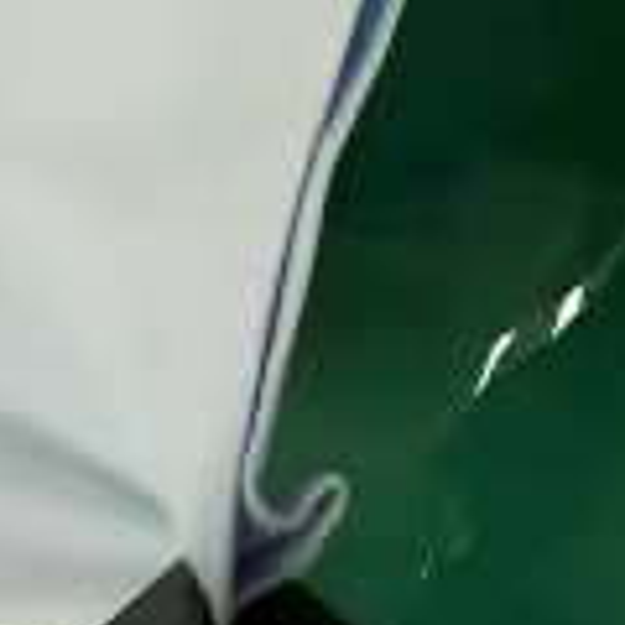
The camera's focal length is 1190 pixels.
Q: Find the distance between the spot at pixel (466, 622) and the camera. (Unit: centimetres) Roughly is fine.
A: That's 27 centimetres.
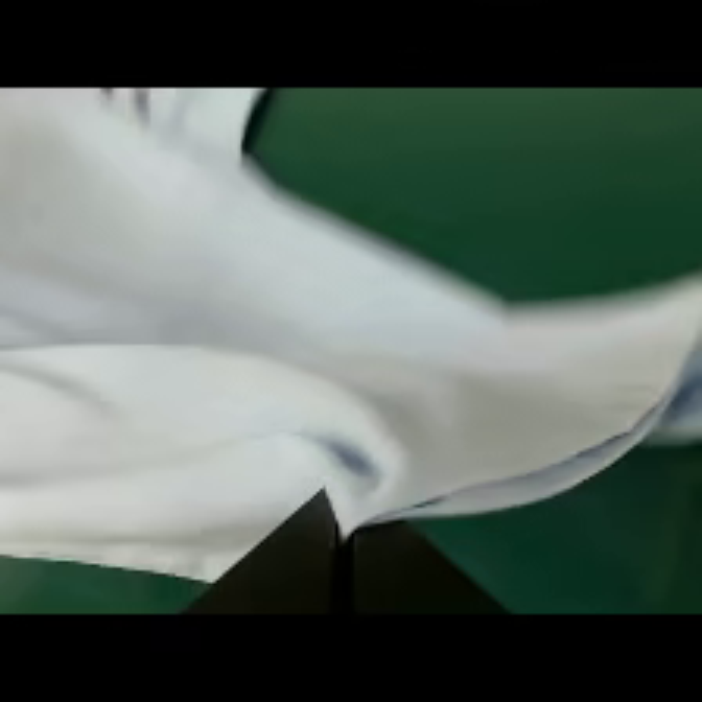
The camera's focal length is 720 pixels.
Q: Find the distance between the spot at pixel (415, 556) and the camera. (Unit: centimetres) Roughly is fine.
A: That's 13 centimetres.
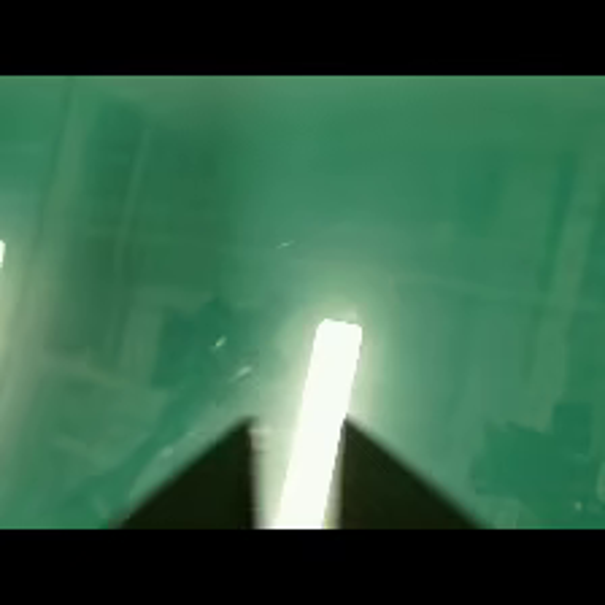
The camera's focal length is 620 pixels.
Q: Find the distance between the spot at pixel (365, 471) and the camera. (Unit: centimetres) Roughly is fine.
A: That's 13 centimetres.
